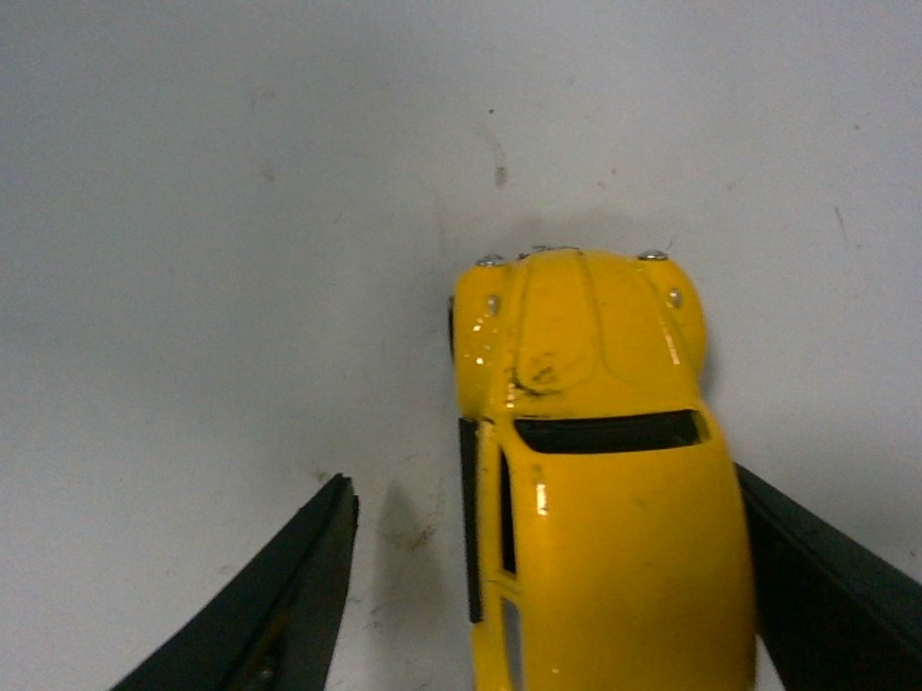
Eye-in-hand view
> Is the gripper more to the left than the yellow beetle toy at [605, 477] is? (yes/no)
yes
